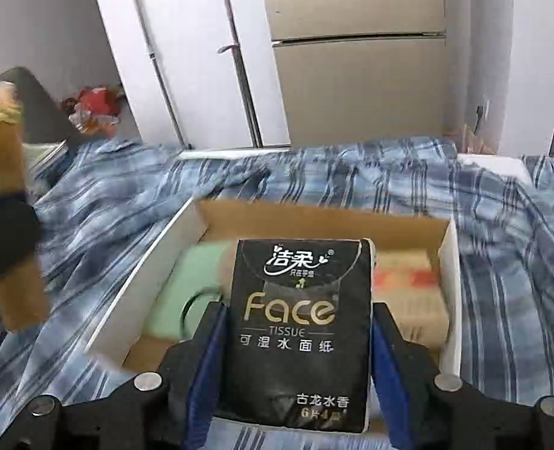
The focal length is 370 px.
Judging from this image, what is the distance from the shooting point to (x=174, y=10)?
4.693ft

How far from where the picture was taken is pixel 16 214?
8.9cm

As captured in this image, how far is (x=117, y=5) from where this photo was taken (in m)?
1.430

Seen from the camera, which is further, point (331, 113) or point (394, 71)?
point (331, 113)

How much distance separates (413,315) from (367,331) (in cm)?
12.6

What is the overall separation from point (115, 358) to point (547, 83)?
55.15 inches

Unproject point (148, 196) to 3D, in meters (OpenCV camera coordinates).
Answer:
(-0.159, -0.034, 0.436)

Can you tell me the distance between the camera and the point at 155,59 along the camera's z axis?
161.0 centimetres

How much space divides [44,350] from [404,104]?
112.3 centimetres

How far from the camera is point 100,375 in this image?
0.258 meters

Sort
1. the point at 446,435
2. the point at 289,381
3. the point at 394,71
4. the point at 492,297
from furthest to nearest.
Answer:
the point at 394,71
the point at 492,297
the point at 289,381
the point at 446,435

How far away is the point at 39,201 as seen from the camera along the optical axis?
40.8 cm

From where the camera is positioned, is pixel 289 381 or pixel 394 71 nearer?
pixel 289 381

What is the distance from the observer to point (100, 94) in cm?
262.5

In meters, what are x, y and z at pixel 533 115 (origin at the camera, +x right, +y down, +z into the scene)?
(0.922, -0.393, 1.052)

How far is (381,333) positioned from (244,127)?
1.779 m

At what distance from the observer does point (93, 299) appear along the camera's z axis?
32.7 cm
